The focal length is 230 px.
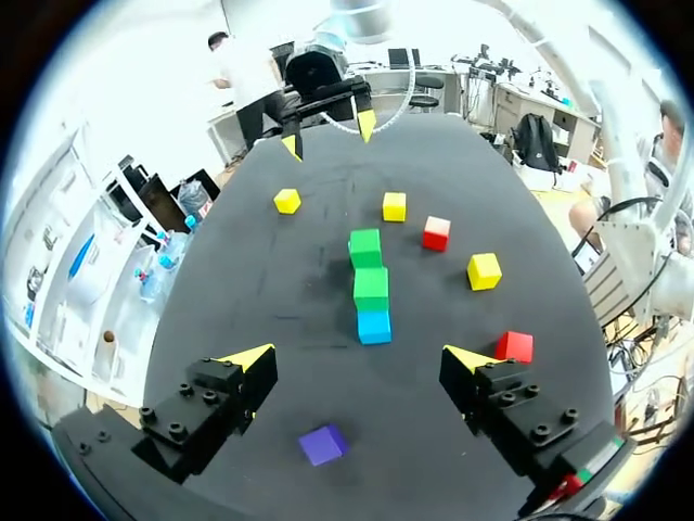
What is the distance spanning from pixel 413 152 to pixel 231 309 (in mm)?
455

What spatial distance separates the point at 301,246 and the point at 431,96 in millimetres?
2466

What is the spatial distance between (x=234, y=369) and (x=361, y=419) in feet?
0.543

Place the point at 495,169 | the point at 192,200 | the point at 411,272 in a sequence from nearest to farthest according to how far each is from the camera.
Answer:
1. the point at 411,272
2. the point at 495,169
3. the point at 192,200

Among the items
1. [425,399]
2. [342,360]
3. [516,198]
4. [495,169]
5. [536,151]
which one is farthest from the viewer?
[536,151]

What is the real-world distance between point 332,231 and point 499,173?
35.2 cm

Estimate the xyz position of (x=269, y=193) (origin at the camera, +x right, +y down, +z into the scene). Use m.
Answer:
(-0.180, -0.146, 0.426)

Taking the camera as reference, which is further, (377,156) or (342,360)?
(377,156)

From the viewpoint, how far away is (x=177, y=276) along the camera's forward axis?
13.24 inches

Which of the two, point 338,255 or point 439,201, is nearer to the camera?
point 338,255

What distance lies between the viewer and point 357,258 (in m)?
0.231

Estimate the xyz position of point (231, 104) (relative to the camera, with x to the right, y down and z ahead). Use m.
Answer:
(-1.630, -2.077, 2.070)

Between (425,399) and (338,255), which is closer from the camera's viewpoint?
(425,399)

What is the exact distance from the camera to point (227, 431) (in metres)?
0.050

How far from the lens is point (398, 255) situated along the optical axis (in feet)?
0.940

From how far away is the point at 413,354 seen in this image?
0.697ft

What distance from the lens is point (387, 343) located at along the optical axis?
223 millimetres

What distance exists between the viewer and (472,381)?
72 millimetres

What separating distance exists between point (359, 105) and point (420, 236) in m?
0.193

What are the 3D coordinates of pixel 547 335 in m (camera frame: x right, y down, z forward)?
(0.220, 0.082, 0.188)

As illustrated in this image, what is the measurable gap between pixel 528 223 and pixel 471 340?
22.6 centimetres

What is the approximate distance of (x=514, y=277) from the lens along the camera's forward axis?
0.240 meters

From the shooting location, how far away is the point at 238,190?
0.469 m
